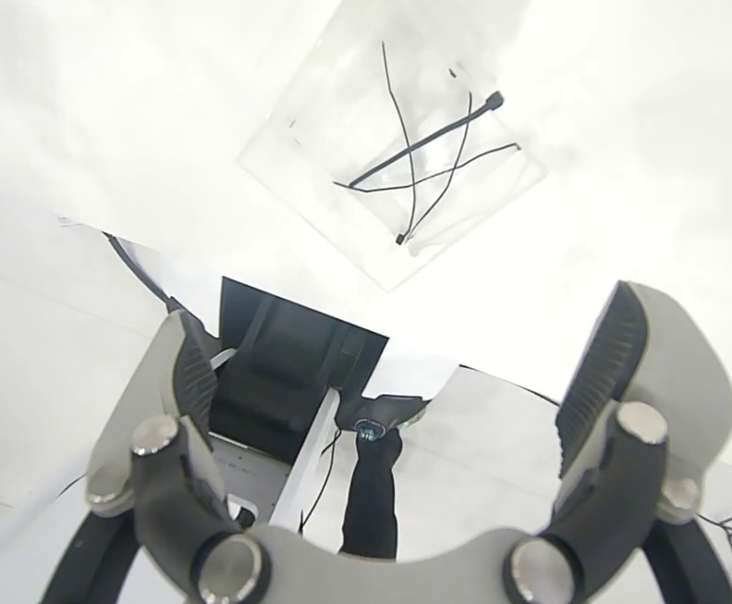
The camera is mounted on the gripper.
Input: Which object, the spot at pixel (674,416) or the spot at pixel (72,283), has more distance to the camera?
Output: the spot at pixel (72,283)
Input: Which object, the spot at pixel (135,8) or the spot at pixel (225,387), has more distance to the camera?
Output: the spot at pixel (225,387)
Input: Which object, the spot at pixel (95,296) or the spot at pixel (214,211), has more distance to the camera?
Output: the spot at pixel (95,296)
